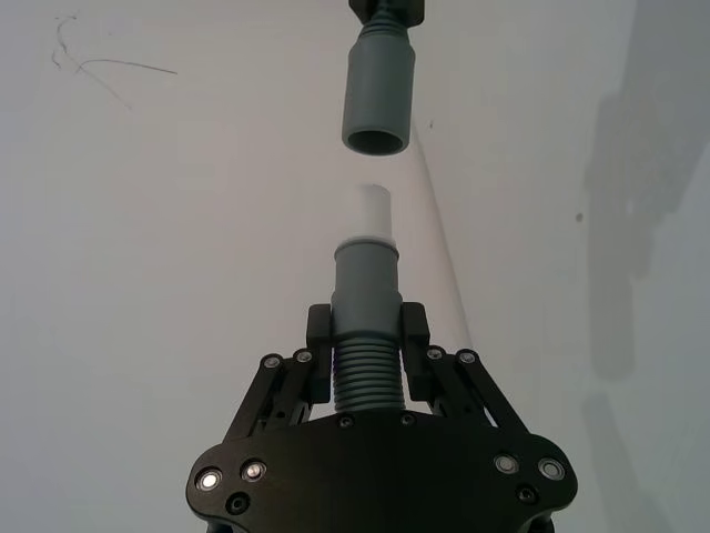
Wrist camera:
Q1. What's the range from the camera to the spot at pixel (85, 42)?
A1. 44 cm

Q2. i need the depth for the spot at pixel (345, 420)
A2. 11 cm

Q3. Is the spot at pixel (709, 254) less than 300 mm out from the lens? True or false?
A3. True

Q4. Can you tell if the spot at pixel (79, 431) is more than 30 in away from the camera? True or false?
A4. False

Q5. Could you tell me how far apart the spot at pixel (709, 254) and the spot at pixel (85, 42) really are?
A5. 54 cm

